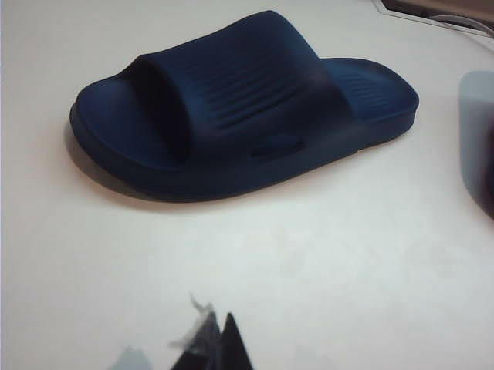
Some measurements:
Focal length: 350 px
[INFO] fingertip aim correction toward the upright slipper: 0 centimeters right; 2 centimeters up
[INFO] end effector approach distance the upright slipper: 13 centimeters
